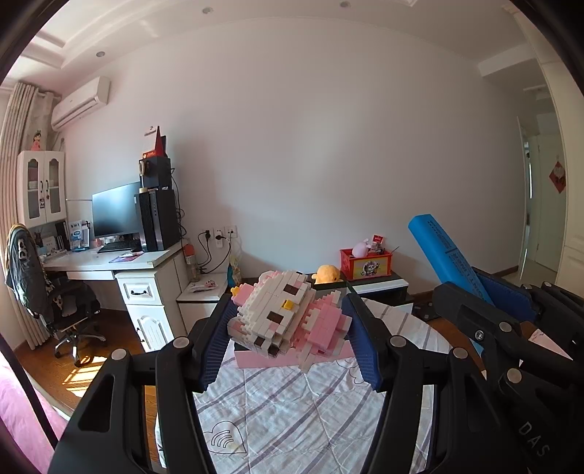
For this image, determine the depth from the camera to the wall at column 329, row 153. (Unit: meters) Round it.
1.48 m
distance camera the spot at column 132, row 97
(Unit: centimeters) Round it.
127 cm
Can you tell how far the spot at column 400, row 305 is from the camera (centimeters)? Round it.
130 cm
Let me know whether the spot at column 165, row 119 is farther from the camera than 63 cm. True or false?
True
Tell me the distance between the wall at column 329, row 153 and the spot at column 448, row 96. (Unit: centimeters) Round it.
146 cm
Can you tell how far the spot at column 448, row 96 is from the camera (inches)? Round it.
55 in
